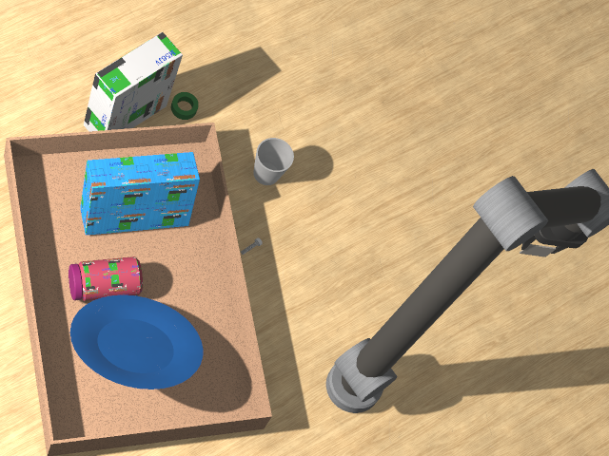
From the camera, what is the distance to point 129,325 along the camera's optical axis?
308.5cm

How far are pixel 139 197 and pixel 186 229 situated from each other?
0.533 feet

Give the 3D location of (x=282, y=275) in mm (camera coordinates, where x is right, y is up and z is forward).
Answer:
(-43, -92, 3263)

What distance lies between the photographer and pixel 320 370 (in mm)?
3200

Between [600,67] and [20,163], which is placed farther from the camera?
[600,67]

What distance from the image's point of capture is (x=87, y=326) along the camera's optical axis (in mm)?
3041

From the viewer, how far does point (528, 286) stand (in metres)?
3.37

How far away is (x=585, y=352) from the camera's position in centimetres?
334.1

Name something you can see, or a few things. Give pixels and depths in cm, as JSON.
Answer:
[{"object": "cup", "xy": [272, 161], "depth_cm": 334.5}, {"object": "jar", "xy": [105, 278], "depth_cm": 309.8}]

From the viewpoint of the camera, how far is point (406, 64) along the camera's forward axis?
352.6 centimetres

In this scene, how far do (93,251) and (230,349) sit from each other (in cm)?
31.7

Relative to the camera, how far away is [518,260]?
133.57 inches

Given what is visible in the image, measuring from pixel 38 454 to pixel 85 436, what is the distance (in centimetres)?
8.9

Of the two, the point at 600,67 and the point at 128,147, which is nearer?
the point at 128,147

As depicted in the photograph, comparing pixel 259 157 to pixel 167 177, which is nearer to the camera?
pixel 167 177

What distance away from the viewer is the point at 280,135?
3.39 m

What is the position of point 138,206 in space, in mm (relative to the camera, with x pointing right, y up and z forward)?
(-308, 40, 3150)

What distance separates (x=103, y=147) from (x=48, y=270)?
27.7 centimetres
